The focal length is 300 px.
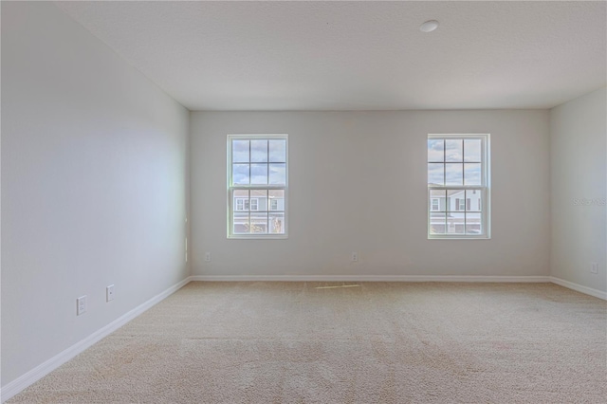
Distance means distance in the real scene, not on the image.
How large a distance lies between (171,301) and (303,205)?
2.04 m

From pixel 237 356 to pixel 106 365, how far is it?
2.85 feet

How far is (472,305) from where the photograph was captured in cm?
316

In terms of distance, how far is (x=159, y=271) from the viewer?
11.1 feet

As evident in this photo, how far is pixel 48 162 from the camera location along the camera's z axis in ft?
6.29

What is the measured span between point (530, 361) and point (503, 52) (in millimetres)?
2441

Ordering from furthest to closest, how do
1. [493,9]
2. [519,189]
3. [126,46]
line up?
1. [519,189]
2. [126,46]
3. [493,9]

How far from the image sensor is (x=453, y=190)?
14.0 ft

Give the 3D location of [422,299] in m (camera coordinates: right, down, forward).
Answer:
(1.36, 1.11, 3.38)

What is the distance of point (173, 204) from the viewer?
3707 millimetres

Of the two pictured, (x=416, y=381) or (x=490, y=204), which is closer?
(x=416, y=381)

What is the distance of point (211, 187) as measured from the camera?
4.23 m

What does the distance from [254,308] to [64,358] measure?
1538 millimetres

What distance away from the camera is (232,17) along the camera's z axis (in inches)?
81.3

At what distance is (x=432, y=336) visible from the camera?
2.42 m

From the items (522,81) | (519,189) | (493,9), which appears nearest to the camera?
(493,9)

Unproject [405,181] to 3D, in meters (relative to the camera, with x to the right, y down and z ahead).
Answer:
(1.44, -0.29, 4.17)

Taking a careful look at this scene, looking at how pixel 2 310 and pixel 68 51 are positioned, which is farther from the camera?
pixel 68 51

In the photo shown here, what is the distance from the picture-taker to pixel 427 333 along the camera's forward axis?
8.14ft

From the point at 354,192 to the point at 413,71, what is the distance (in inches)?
69.1

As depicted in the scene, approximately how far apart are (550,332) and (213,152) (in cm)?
420

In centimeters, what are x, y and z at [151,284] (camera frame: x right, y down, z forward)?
(-164, 88, 317)
